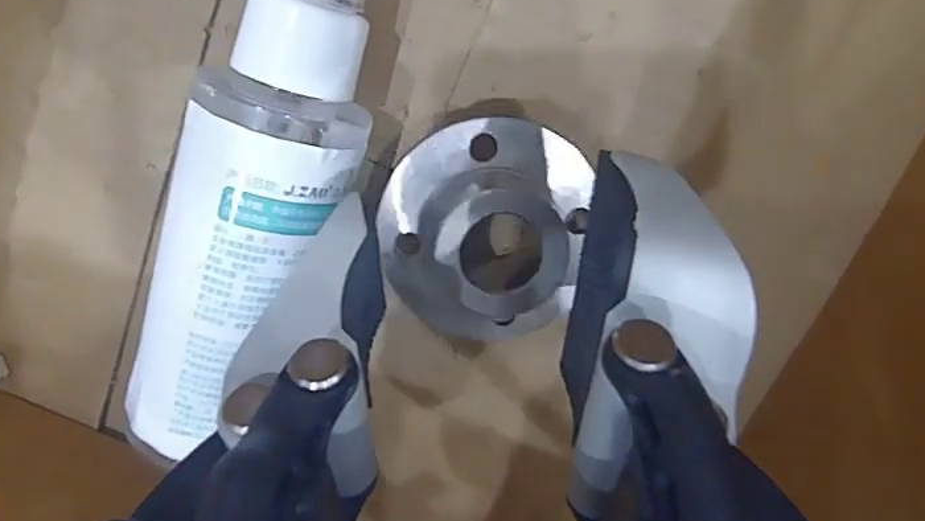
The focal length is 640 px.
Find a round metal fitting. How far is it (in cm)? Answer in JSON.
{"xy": [486, 206], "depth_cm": 14.8}
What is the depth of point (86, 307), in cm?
17.8
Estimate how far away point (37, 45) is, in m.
0.159
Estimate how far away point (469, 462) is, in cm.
18.5
